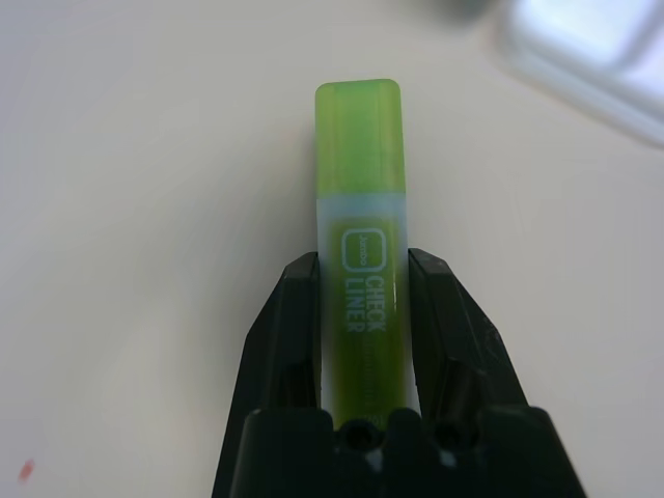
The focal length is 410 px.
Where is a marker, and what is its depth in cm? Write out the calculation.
Location: (360, 210)
Edge pixels: (320, 256), (407, 253)
Size in the image = √((407 − 320)² + (256 − 253)²) = 87 px
True size ≈ 2.3 cm
Depth = focal length × true size / size in the image = 410 × 2.3 / 87 = 10.8 cm
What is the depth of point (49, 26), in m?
0.180
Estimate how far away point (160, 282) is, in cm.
15.5
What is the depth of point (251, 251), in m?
0.154
